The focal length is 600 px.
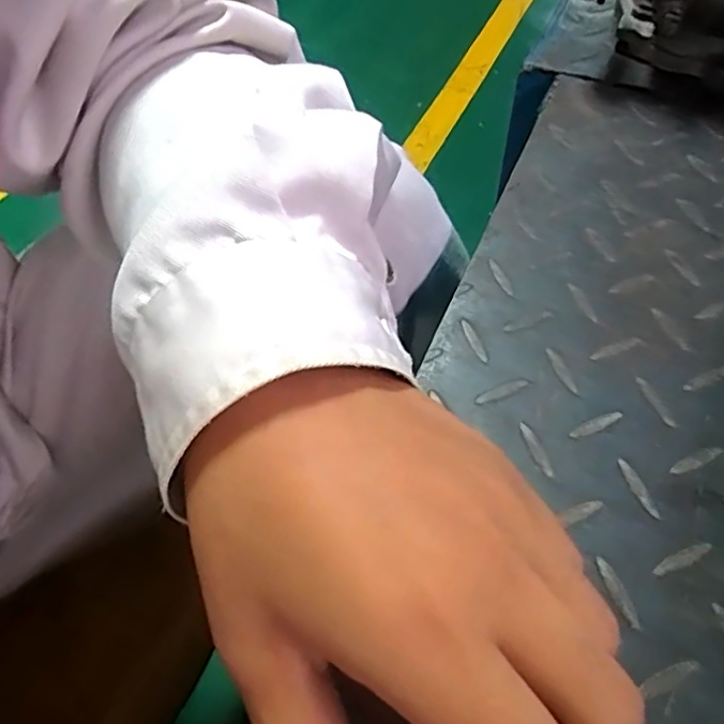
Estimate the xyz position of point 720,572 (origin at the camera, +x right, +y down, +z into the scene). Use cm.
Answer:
(12.3, 7.2, 20.4)

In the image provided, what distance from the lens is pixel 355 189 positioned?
19.3 centimetres

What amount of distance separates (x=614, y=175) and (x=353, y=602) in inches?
11.12

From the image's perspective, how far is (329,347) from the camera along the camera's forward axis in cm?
15.6

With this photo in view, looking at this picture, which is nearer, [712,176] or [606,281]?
[606,281]

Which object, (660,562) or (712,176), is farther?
(712,176)

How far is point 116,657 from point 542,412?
386 millimetres

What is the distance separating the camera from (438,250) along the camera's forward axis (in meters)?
0.308

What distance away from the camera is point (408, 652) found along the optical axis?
0.120 metres

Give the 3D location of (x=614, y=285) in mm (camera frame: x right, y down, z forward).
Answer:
(118, -36, 272)

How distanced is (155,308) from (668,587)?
0.622ft

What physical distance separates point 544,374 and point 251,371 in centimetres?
14.5

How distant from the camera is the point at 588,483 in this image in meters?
0.224

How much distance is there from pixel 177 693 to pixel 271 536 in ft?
1.311

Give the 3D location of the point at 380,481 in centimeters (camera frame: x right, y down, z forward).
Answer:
(0.5, 2.7, 13.7)

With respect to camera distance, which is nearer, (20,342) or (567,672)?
(567,672)

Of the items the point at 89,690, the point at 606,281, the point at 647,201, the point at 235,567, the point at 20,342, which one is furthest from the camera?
the point at 89,690

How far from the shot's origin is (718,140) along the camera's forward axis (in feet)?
1.064

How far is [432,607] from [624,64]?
0.393 m

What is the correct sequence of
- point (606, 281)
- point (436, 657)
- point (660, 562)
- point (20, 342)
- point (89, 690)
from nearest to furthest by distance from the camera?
point (436, 657) → point (660, 562) → point (606, 281) → point (20, 342) → point (89, 690)

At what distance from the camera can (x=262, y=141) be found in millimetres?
183

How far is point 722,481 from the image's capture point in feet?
0.721

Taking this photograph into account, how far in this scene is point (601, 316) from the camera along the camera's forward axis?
264 millimetres
